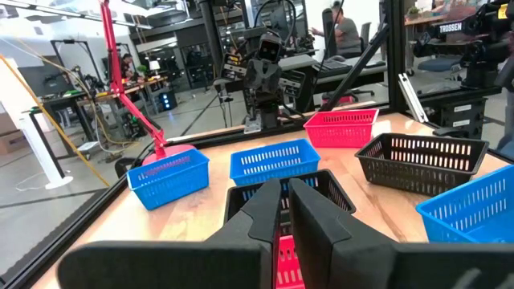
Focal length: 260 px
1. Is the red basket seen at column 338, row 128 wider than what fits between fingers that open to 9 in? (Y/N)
N.
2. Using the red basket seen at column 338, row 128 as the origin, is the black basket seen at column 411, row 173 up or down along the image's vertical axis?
Down.
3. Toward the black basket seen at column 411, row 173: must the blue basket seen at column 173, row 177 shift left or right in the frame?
Right.
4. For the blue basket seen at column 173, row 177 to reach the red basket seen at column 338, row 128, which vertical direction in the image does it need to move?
Up.
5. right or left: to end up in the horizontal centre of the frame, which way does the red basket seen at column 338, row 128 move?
Left.
